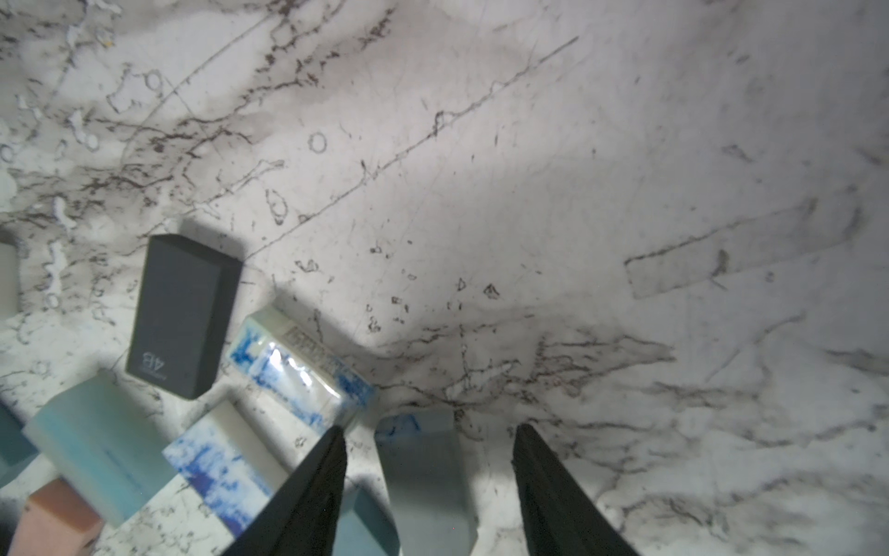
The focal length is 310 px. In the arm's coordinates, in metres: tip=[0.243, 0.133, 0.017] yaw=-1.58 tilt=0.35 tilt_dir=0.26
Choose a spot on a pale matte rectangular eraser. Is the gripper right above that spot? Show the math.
Pale matte rectangular eraser: pixel (422, 476)
Going straight down, the gripper lands at: (435, 447)
Offset right in the image ≈ -0.004 m
Offset up in the image ≈ -0.010 m
Image right, in the arm's axes = (cos(yaw), sin(yaw)) = (cos(-1.58), sin(-1.58)) = (-0.009, -1.000)
Image up, in the arm's axes = (-sin(yaw), cos(yaw)) = (1.000, -0.009)
Move = offset right × image right + offset up × image up = -0.004 × (-0.009, -1.000) + (-0.010) × (1.000, -0.009) = (-0.010, 0.004) m
New position = tip + move = (0.243, 0.133) + (-0.010, 0.004) = (0.233, 0.137) m
Length of the move = √((-0.010)² + 0.004²) = 0.011 m
Lined up (within 0.02 m)? 0.011 < 0.02, so yes
